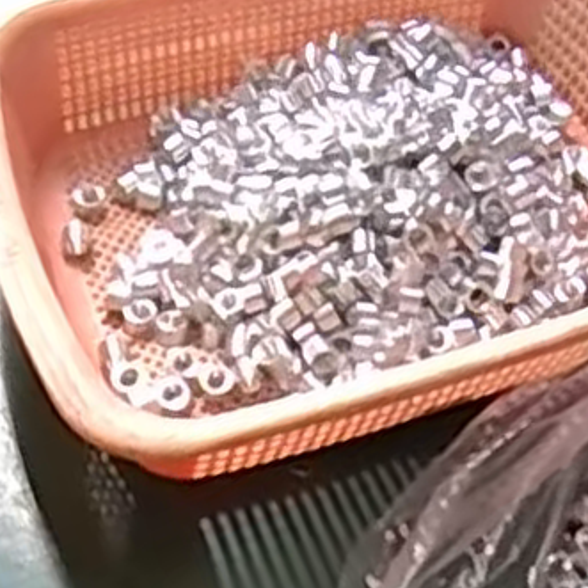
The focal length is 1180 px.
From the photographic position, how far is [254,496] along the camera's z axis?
0.434 metres

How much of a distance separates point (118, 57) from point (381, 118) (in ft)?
0.377

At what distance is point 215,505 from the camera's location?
1.411 feet

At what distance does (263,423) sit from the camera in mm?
372

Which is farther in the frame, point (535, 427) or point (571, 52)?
point (571, 52)

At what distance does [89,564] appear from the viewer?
0.433m

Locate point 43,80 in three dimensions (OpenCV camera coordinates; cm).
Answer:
(-10.3, -8.8, 48.7)

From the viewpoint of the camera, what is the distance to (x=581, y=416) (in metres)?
0.441

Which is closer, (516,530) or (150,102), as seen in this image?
(516,530)

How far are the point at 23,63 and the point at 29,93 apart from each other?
0.044ft

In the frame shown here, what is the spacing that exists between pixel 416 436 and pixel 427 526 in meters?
0.038

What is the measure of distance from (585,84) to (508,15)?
1.97 inches

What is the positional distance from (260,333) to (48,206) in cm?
10.3

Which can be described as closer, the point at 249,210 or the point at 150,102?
the point at 249,210

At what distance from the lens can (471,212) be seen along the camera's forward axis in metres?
0.474

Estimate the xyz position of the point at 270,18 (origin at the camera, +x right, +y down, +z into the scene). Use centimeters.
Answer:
(-1.0, -12.2, 51.4)

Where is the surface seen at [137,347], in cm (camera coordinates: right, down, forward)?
(-5.9, 2.0, 45.8)

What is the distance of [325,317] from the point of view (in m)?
0.453

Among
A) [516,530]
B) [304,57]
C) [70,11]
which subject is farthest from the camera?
[304,57]

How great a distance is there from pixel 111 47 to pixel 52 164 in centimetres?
6.0

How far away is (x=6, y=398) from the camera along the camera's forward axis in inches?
17.87

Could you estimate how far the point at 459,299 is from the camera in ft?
1.520

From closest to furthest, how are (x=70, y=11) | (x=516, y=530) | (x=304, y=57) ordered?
(x=516, y=530)
(x=70, y=11)
(x=304, y=57)
